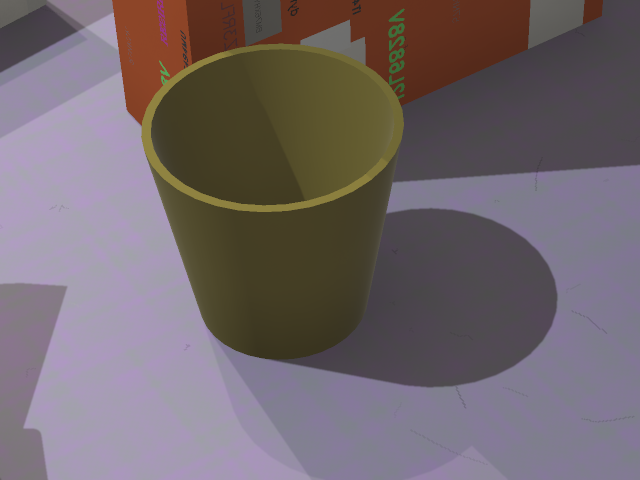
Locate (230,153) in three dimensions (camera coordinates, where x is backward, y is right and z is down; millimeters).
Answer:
(-622, -30, -29)

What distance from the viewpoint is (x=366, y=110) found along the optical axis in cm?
60.0

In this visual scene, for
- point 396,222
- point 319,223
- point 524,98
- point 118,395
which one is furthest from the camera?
point 524,98

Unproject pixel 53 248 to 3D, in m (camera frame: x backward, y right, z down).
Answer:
(-0.652, -0.094, 0.003)

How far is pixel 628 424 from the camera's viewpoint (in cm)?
58.5

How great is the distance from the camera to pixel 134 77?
26.91 inches

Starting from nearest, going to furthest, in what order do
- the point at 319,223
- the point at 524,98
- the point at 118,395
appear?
the point at 319,223 → the point at 118,395 → the point at 524,98

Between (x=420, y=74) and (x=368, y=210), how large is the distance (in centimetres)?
14.1

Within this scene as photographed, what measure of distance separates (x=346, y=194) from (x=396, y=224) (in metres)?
0.10

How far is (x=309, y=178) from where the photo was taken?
63.1 centimetres

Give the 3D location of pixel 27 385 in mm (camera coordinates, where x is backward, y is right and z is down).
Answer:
(-605, -95, 47)

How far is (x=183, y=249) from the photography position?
1.932ft

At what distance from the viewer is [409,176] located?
2.211ft

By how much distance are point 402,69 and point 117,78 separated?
4.48 inches

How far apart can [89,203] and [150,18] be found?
0.237 ft

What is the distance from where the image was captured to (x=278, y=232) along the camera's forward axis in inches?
21.89

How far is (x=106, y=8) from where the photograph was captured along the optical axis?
75.5 cm

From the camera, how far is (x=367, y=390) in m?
0.60

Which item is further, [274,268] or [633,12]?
[633,12]

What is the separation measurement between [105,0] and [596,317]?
26.0cm

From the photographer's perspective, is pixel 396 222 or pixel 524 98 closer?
pixel 396 222
